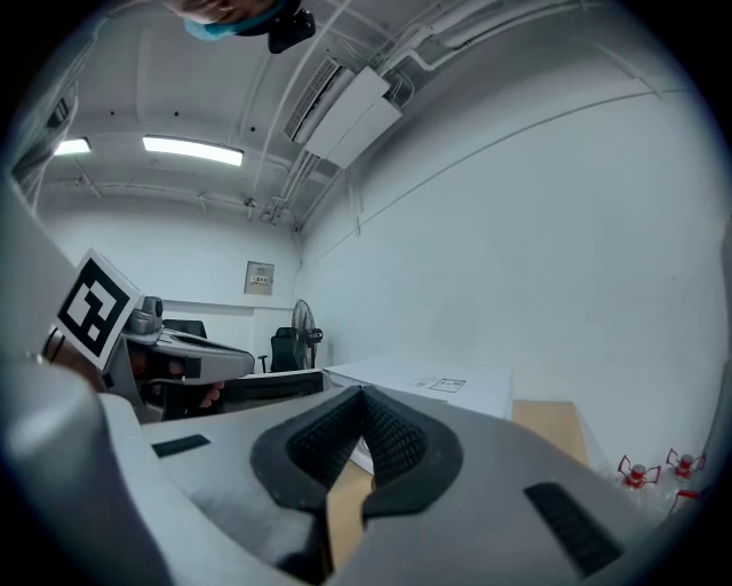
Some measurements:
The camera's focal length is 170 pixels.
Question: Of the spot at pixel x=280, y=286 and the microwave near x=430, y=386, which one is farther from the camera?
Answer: Looks like the spot at pixel x=280, y=286.

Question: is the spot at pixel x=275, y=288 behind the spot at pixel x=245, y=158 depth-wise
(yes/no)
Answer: yes

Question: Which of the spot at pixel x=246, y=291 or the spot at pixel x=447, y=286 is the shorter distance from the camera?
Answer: Going with the spot at pixel x=447, y=286.

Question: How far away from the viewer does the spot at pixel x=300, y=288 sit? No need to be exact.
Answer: I'd say 9 feet.

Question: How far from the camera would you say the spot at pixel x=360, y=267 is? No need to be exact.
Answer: It's about 5 feet away.

